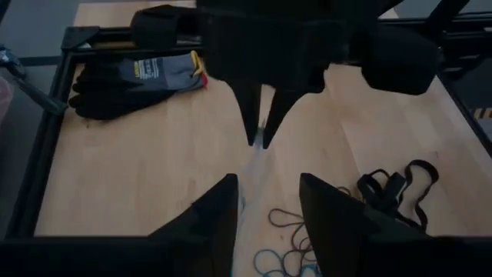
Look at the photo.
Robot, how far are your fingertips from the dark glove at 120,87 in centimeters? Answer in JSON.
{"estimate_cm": 40.4}

